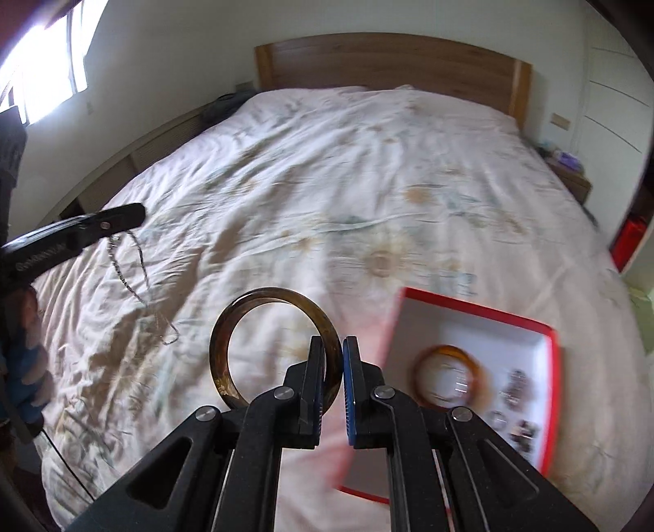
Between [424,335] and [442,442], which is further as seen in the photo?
[424,335]

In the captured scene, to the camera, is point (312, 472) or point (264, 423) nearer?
point (264, 423)

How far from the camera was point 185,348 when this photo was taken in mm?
273

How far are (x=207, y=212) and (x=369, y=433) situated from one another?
19.74 inches

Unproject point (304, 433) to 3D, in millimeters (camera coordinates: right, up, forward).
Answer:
(-9, -46, 65)

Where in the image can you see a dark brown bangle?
(229,327)

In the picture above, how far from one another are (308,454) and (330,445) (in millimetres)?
23

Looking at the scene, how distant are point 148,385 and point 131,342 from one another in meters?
0.074

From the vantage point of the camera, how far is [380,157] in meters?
0.572

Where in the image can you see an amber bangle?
[450,379]

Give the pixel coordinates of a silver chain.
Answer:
[121,276]

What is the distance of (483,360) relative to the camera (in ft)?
0.768

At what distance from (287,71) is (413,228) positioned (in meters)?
1.713

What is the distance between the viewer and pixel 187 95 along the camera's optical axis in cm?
123.9

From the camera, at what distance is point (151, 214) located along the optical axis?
49.0 cm

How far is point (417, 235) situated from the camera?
36.7 cm

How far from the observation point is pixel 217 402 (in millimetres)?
226

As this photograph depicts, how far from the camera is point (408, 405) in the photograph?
71 millimetres

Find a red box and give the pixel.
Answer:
(550, 360)

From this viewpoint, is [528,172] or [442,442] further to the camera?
[528,172]

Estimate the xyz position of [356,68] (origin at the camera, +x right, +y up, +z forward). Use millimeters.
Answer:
(148, 1342, 1196)
